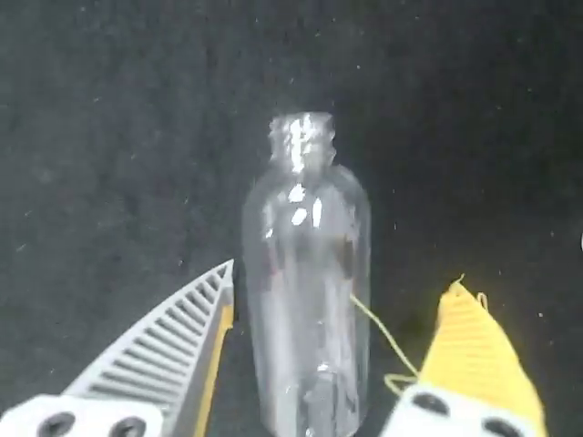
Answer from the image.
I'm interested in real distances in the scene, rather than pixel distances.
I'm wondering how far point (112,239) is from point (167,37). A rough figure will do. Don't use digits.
eight centimetres
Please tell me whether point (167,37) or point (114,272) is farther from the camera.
point (114,272)
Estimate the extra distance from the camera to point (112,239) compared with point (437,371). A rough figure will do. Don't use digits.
seven centimetres
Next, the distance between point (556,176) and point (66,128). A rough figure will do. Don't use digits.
seventeen centimetres
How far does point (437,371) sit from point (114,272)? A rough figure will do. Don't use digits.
twelve centimetres
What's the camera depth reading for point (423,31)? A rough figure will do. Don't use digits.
thirteen centimetres
